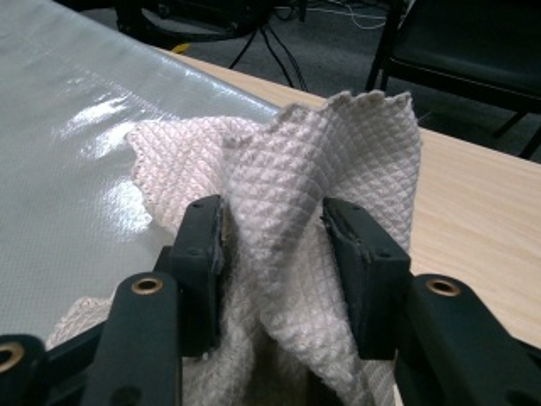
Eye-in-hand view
Relative to the camera, the spot at pixel (251,46) sits at a depth of 1673 mm.
From the spot at pixel (296,335) to the spot at pixel (251,46) it is 1762 mm.
Seen from the camera, the spot at pixel (528,102) lies at a depth of 895 mm.
Measured point to point, the spot at pixel (313,32) and the spot at pixel (327,308) are 1891 mm apart.
The spot at pixel (327,308) sits 84 mm from the camera.
